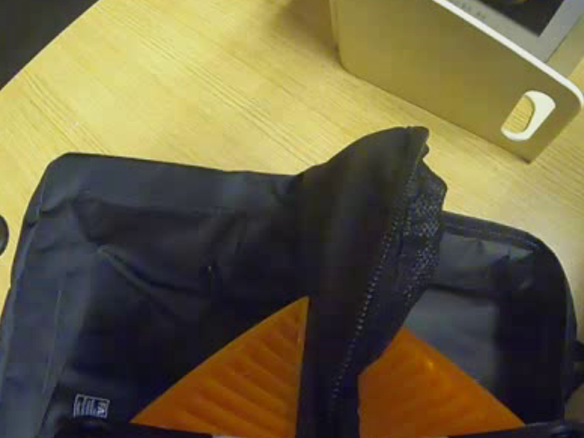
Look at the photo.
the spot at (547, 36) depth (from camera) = 28.8 cm
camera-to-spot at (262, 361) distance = 11.2 cm
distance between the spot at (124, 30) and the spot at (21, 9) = 13.2 cm
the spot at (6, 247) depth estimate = 46.3 cm
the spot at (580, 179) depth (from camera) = 41.6 cm
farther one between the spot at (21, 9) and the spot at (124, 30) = The spot at (124, 30)
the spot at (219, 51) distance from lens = 49.1 cm
